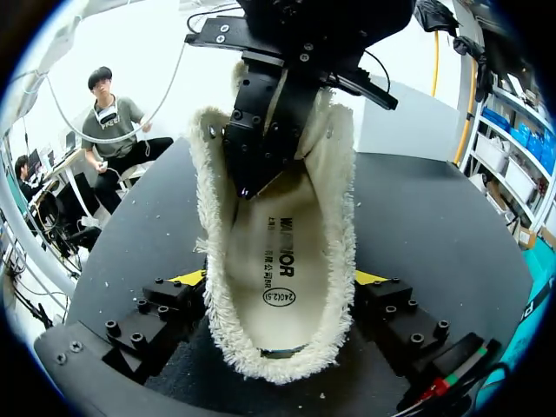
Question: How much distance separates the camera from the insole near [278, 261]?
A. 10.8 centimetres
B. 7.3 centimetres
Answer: A

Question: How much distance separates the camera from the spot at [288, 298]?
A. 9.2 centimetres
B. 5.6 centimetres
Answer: A

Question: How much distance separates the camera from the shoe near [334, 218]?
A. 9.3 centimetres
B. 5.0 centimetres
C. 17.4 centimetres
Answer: A

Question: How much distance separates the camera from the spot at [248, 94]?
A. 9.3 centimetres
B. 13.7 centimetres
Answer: A

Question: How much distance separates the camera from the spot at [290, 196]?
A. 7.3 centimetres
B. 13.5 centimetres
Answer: B

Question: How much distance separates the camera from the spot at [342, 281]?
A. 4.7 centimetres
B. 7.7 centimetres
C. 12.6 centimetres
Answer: B

